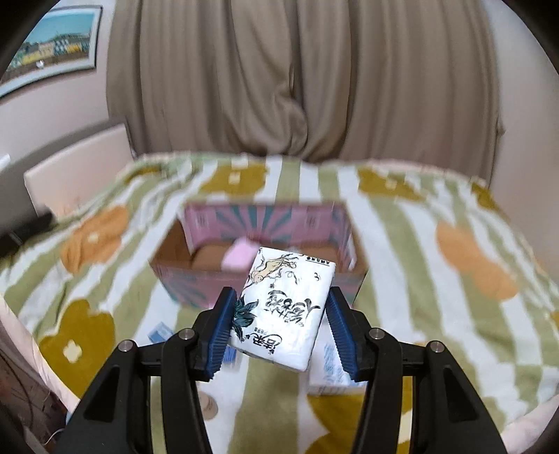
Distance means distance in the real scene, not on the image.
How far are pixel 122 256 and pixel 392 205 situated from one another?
2.382ft

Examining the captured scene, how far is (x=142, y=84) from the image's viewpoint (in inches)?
31.31

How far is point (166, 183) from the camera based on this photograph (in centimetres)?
68.9

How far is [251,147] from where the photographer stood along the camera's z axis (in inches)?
37.11

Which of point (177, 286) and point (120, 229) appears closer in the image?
point (177, 286)

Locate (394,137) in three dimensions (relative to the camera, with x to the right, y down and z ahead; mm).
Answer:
(555, -492, 849)

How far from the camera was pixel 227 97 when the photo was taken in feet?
2.647

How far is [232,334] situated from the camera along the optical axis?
0.101m

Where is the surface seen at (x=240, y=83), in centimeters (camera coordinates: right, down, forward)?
(-18.2, -71.1, 78.3)

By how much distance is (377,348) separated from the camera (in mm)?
65

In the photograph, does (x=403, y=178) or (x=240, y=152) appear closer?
(x=403, y=178)

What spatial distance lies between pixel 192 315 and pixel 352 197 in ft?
1.737

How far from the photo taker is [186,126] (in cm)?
94.7

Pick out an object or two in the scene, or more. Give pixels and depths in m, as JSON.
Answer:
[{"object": "white tissue pack", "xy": [287, 307], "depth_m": 0.104}, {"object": "pink-patterned cardboard box", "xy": [182, 276], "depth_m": 0.286}]

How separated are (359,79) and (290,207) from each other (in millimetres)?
791

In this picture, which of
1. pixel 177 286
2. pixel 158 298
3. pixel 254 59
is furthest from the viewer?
pixel 254 59

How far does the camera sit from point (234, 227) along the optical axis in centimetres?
43.2

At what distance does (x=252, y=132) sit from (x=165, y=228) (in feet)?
1.980
